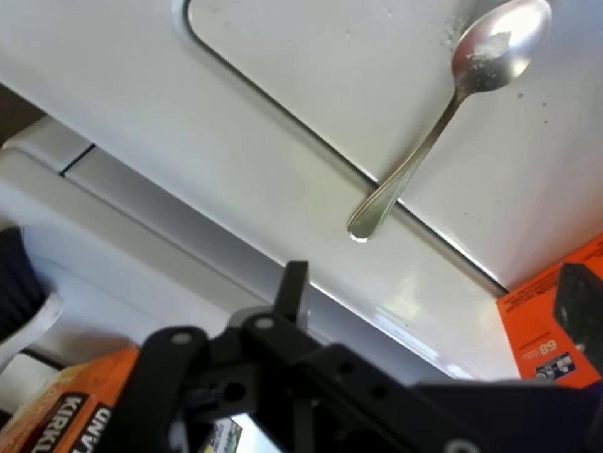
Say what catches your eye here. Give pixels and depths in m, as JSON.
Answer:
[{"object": "spoon", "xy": [416, 157], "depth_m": 0.264}, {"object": "lid", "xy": [554, 170], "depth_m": 0.255}]

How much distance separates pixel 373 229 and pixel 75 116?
0.186 metres

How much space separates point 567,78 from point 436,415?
0.716ft

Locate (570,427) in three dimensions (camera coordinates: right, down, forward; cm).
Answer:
(4.9, 3.7, 8.0)

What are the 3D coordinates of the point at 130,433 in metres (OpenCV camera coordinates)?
(-0.029, 0.036, 0.083)

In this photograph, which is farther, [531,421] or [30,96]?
[30,96]

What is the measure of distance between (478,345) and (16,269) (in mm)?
329

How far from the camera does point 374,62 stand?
236 mm

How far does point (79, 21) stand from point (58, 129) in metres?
0.141

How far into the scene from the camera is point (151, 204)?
1.223 ft

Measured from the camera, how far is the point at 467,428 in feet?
0.238

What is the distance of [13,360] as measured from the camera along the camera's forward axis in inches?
15.57

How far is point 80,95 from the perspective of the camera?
0.265 metres

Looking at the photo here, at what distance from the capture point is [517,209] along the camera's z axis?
10.76 inches

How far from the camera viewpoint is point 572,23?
0.212m

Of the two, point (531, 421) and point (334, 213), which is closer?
point (531, 421)

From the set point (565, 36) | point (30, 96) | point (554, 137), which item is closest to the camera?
point (565, 36)

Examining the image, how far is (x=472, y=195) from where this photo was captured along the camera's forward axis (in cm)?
27.3
